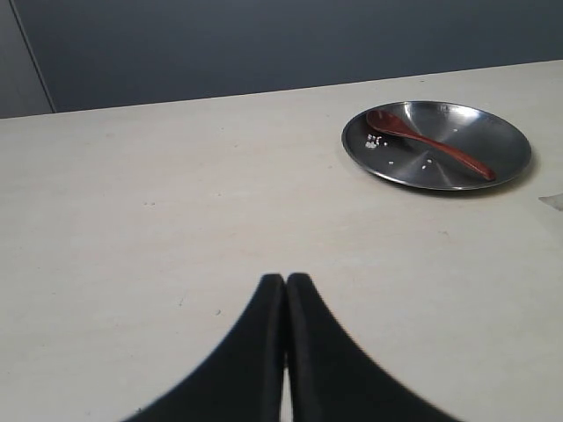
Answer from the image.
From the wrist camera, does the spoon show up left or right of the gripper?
Right.
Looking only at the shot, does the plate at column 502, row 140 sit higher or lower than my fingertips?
Higher.
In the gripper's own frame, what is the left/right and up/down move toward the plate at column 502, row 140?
24.5 cm right; 4.4 cm down.
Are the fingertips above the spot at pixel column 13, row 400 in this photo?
Yes.
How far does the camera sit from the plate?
48.3 cm.
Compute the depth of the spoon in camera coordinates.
45.5 cm.
